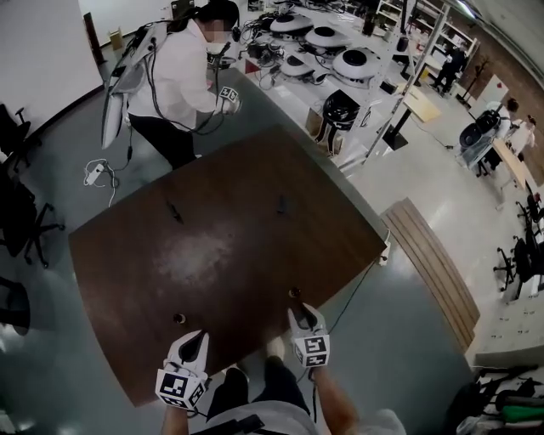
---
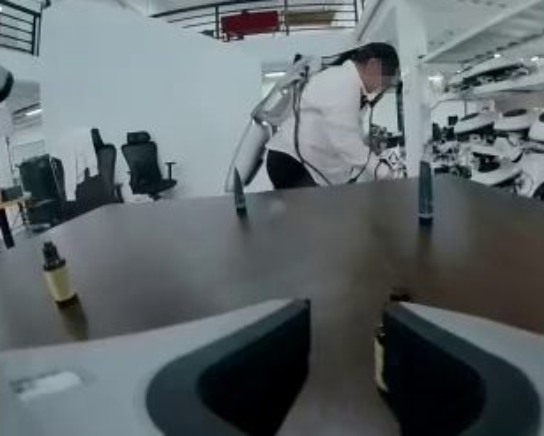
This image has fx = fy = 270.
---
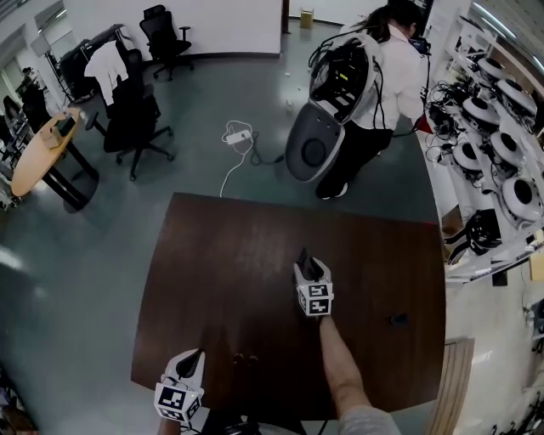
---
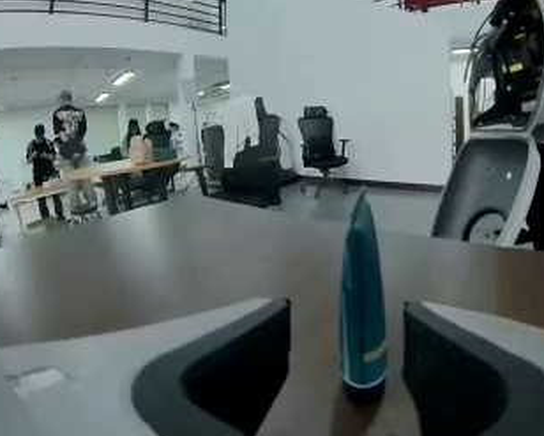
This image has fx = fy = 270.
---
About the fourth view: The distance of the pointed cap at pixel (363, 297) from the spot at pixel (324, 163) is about 3.27 metres.
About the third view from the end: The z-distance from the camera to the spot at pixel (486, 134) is 1.48 metres.
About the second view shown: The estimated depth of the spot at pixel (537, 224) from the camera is 0.28 metres.
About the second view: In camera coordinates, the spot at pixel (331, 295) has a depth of 0.27 metres.
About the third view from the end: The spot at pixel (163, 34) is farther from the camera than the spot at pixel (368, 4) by 0.47 metres.
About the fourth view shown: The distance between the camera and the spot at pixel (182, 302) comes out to 0.24 metres.
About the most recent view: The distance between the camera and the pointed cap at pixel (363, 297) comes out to 0.10 metres.
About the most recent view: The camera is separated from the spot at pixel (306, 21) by 3.22 metres.
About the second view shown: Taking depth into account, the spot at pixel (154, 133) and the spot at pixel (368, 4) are 3.61 metres apart.
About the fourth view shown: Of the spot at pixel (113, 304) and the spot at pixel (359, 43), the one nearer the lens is the spot at pixel (113, 304).
